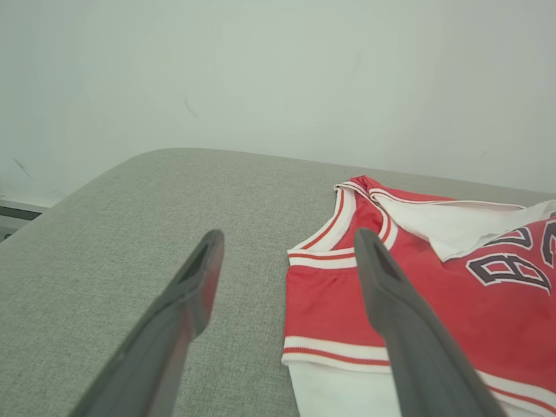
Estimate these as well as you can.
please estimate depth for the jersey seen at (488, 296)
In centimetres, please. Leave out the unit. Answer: 22
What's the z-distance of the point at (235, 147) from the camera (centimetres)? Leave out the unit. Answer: 69
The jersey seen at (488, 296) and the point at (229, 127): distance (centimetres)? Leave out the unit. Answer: 57
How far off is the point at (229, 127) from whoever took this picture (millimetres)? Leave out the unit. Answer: 678
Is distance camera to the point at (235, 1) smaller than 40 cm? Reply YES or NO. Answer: NO.
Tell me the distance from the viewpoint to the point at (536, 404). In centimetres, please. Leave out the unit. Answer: 16
